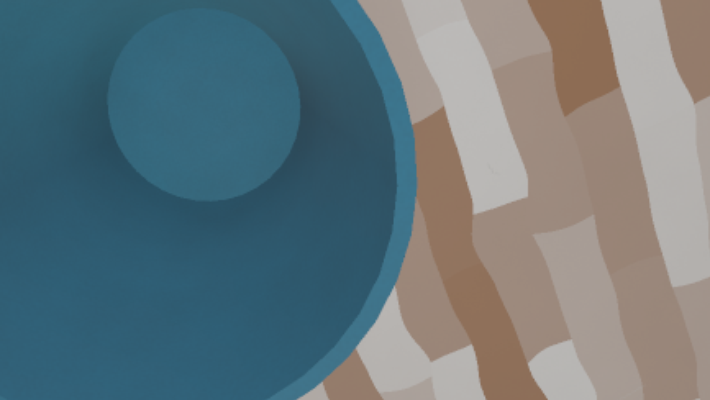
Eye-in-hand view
Prompt: Which is farther away in this picture, pixel (592,315) or pixel (123,113)? Tell me briefly.
Response: Looks like pixel (592,315).

Prompt: Out of pixel (274,207) and pixel (309,258), which is closer in? Tell me briefly.
Response: Pixel (309,258), it seems.

Prompt: What's the z-distance of the cup @ (117,163) from the camera? Tell me briefly.
Response: I'd estimate 6.8in.

Prompt: Find the distance between pixel (184,253) and the camera. Tell me briefly.
Response: That's 6.1in.

Prompt: What depth does the camera see pixel (235,399) at? Tell me briefly.
Response: I'd estimate 4.1in.

Prompt: please estimate depth for pixel (476,212)
Tell me briefly.
Response: It's roughly 7.9in from the lens.

Prompt: So how far is the cup @ (117,163) from pixel (184,253)? Tell me briefly.
Response: About 1.5in.

